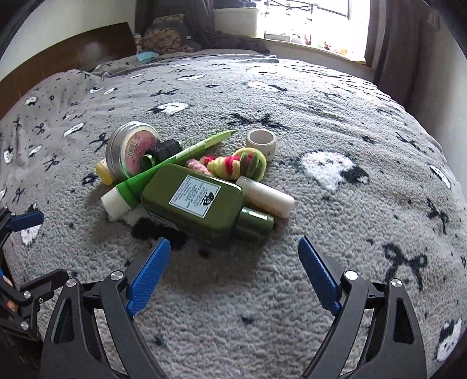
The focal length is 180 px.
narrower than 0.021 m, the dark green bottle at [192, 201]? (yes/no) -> No
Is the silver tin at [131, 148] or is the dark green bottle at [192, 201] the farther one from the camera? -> The silver tin
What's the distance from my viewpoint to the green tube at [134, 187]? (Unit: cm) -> 14.7 cm
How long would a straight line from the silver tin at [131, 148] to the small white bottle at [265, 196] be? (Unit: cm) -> 13.8 cm
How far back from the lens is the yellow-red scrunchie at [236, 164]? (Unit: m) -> 0.159 m
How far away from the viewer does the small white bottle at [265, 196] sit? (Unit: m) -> 0.147 m
